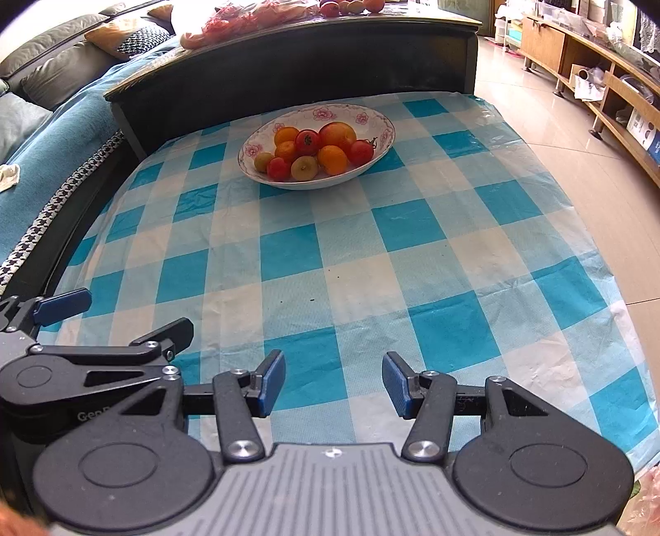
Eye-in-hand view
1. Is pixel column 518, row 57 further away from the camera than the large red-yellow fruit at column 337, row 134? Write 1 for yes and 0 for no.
1
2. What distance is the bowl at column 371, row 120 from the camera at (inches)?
13.4
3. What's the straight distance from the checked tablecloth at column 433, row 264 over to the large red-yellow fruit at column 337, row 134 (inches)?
7.0
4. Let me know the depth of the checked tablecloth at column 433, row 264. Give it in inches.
9.6
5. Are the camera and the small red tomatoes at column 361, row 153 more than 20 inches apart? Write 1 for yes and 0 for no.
0
